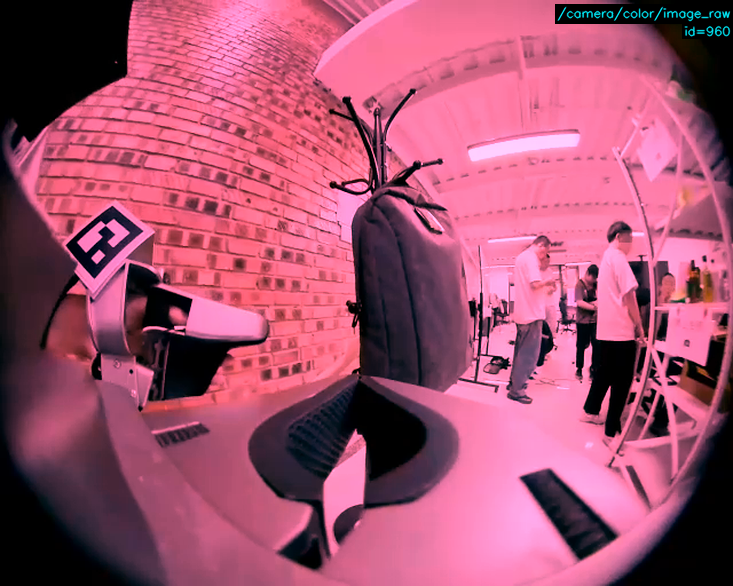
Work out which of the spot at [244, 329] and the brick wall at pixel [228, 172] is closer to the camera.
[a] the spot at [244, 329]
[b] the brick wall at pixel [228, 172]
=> a
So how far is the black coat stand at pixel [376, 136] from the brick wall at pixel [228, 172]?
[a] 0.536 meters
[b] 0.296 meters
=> a
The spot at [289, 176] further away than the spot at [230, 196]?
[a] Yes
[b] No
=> a
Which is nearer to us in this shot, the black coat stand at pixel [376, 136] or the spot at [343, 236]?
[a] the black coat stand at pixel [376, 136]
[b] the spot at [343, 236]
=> a
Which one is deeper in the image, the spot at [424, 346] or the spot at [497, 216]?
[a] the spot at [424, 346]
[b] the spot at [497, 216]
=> b
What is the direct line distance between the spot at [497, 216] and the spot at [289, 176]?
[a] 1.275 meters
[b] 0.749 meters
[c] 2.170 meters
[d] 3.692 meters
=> d
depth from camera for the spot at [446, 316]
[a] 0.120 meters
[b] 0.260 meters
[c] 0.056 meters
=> b
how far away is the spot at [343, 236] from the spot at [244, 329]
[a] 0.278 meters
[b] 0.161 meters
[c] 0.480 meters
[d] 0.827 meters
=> d
